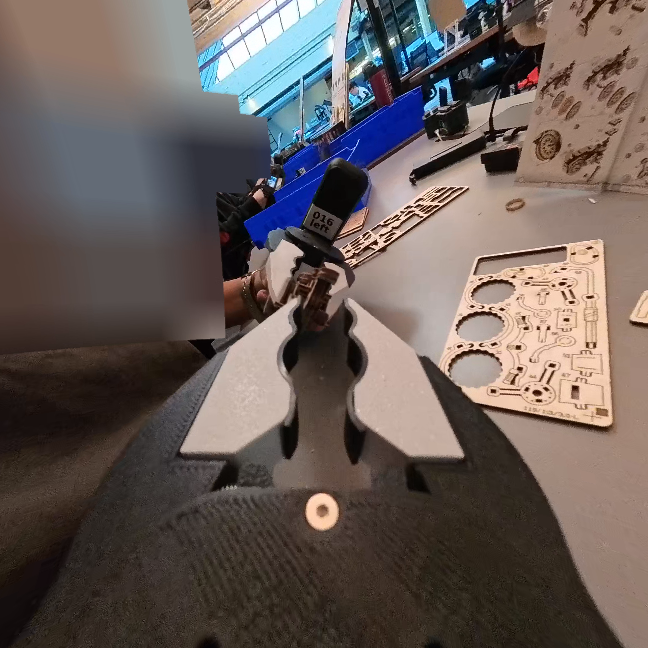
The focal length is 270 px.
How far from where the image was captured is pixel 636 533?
4.27 inches

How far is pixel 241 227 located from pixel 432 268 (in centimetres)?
111.0

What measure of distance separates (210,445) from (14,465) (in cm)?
17.2

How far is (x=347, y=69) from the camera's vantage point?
1062 millimetres

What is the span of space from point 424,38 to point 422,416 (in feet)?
19.51

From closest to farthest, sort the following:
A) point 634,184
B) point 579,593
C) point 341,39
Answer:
point 579,593, point 634,184, point 341,39

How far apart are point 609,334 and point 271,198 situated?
3.261 feet

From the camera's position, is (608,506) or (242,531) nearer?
(242,531)

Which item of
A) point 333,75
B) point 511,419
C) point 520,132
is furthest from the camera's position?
point 333,75

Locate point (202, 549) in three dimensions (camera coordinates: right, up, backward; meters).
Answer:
(-0.020, -0.037, -0.045)

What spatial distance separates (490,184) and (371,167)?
22.50 inches

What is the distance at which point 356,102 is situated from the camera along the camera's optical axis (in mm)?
3922

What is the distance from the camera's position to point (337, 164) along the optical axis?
0.26 metres

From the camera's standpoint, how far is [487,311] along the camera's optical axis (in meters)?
0.22

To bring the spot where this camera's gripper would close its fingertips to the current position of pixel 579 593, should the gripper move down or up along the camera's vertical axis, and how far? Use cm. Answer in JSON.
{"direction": "down", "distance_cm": 5.8}

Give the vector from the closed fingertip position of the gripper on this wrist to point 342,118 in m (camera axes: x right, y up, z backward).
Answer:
(0.079, 0.870, -1.020)

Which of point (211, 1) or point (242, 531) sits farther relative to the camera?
point (211, 1)

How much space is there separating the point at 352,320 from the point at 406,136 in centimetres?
100.1

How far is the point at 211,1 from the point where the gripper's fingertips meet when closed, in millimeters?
6738

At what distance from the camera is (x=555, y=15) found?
24.3 cm

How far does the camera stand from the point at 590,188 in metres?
0.26

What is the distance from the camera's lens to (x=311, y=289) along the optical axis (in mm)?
177

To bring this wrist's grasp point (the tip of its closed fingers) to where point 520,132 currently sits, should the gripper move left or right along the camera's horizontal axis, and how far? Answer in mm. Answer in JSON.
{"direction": "right", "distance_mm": 332}

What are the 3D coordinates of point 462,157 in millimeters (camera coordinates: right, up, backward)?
(259, 312, -508)

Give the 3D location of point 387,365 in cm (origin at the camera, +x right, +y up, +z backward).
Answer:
(2.1, -1.4, -8.9)

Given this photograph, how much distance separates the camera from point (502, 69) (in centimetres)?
194.1

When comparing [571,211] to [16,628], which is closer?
[16,628]
